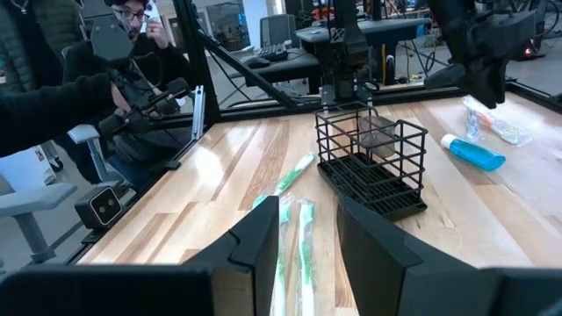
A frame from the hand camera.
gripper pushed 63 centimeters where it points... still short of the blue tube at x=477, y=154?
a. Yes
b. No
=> b
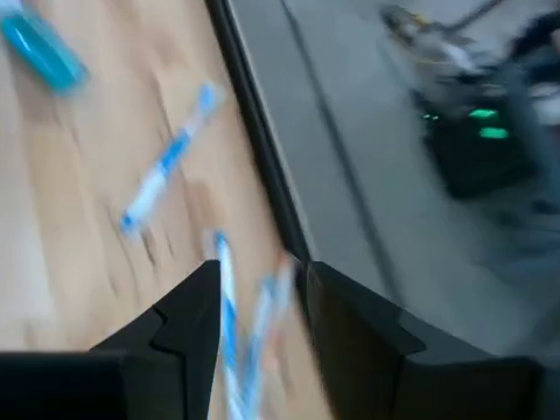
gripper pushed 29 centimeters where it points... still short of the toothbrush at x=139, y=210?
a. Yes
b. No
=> b
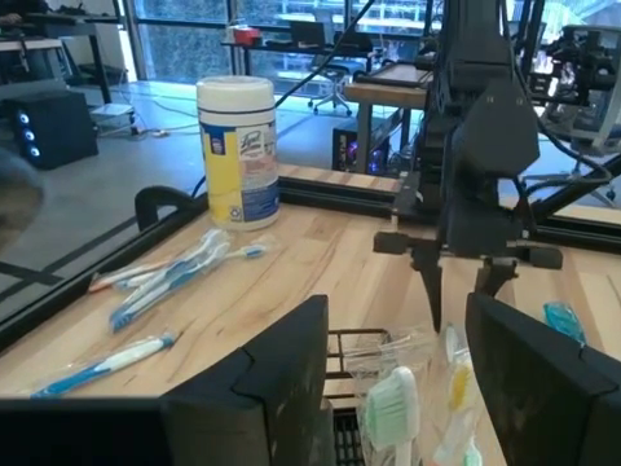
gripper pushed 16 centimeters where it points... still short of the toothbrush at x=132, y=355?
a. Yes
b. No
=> a
